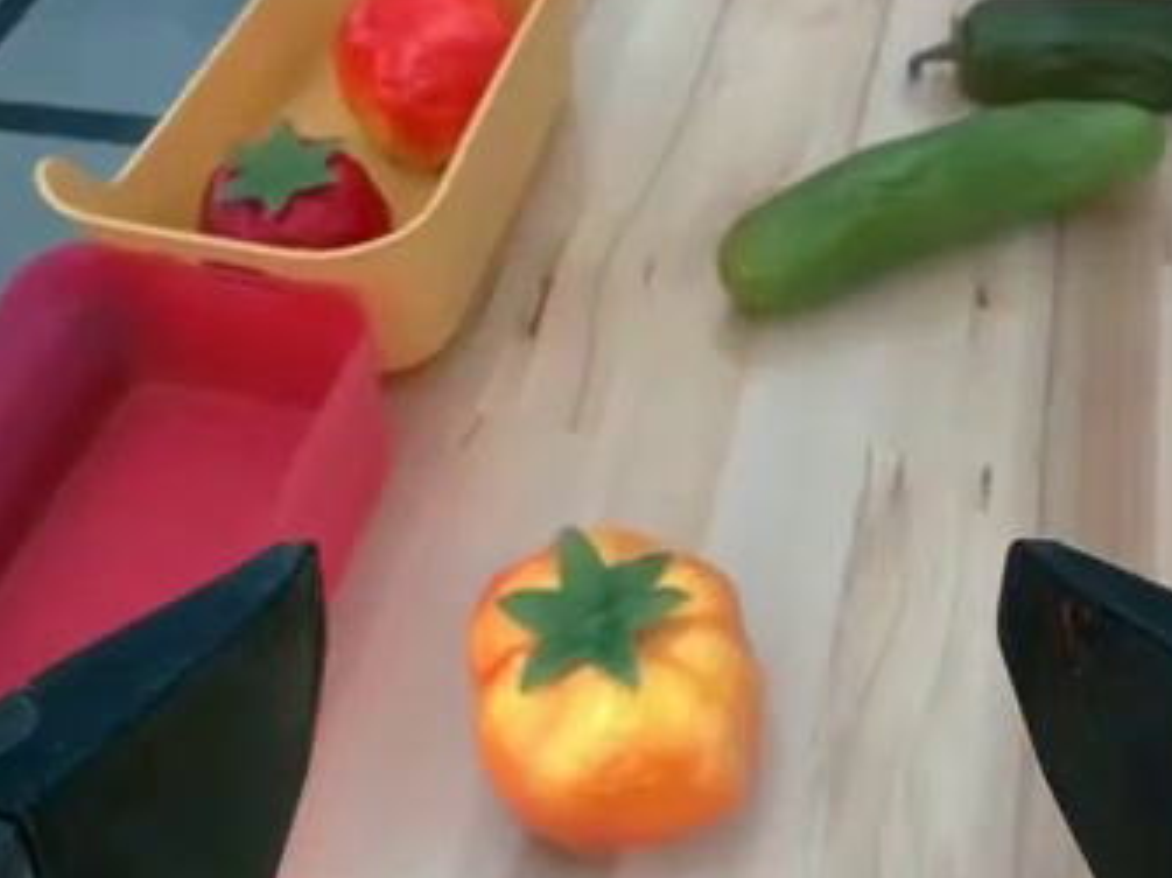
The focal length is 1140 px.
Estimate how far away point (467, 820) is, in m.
0.31
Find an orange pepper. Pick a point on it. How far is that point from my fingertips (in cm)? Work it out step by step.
Where the fingertips would meet: at (665, 602), depth ≈ 11.0 cm
Orange pepper: at (617, 687), depth ≈ 26.1 cm
Ahead = object depth - fingertip depth = 26.1 - 11.0 = 15.1 cm
Right of the fingertips ≈ 0.3 cm
Down from the fingertips ≈ 4.6 cm
Straight-line distance = sqrt(ahead^2 + right^2 + down^2) = sqrt(15.1^2 + 0.3^2 + 4.6^2) = 15.8 cm
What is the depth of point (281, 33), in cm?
48.1
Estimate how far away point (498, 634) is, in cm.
28.2
